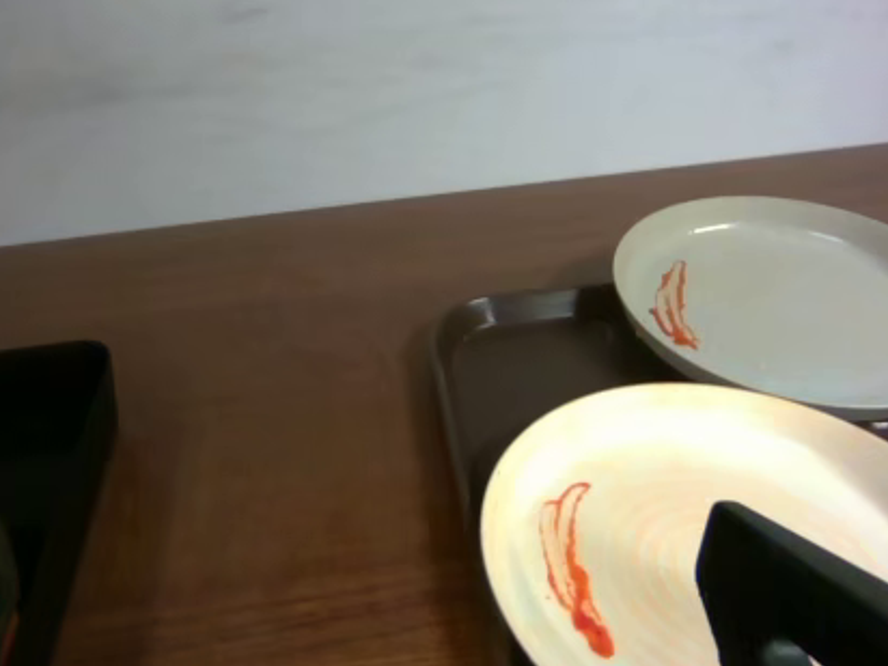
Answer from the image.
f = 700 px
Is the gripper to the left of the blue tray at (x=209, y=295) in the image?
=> No blue tray in view, so I can't say.
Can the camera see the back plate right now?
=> Yep
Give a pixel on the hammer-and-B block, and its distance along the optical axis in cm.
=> I can't find the hammer-and-B block in this picture.
